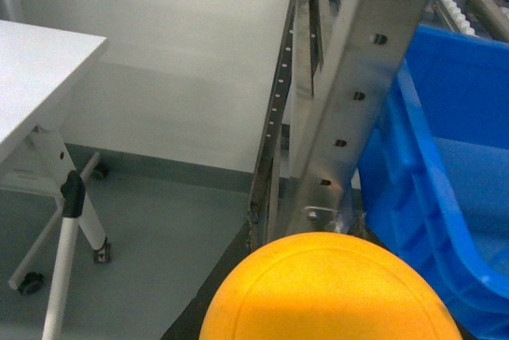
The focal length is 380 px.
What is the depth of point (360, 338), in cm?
6.5
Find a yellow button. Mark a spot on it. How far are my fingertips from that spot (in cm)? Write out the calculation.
Where the fingertips would meet: pixel (300, 236), depth ≈ 10.1 cm
Yellow button: pixel (332, 304), depth ≈ 6.9 cm
Ahead = object depth - fingertip depth = 6.9 - 10.1 = -3.2 cm
Right of the fingertips ≈ 0.3 cm
Down from the fingertips ≈ 0.5 cm
Total distance = sqrt(ahead^2 + right^2 + down^2) = sqrt((-3.2)^2 + 0.3^2 + 0.5^2) = 3.3 cm
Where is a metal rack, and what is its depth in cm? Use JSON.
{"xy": [354, 74], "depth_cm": 29.7}
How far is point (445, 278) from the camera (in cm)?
24.0
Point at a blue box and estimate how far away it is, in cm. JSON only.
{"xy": [472, 168], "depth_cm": 51.3}
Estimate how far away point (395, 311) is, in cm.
6.6
